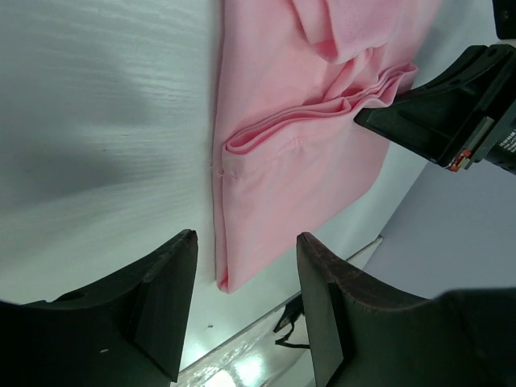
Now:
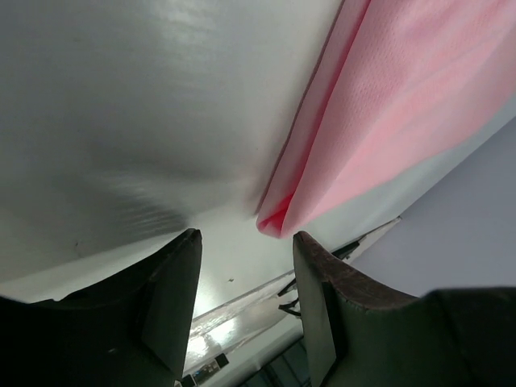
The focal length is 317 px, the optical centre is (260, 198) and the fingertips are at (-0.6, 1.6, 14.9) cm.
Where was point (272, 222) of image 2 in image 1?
[225, 283]
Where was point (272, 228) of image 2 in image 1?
[225, 287]
